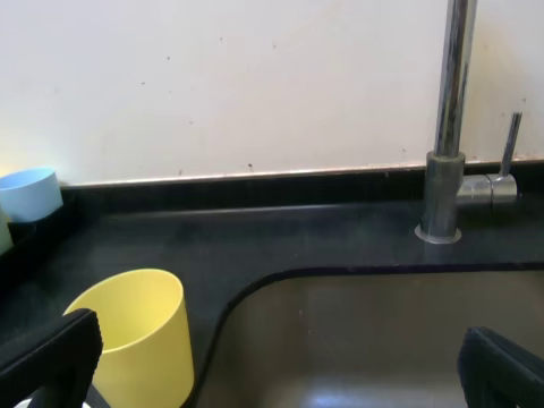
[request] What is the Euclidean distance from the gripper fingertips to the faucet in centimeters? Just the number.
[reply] 33.0
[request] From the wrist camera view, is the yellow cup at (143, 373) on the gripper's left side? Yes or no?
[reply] Yes.
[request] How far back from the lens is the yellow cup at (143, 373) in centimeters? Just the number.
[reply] 21.8
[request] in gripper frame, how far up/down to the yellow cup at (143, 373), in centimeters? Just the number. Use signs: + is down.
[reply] 11.3
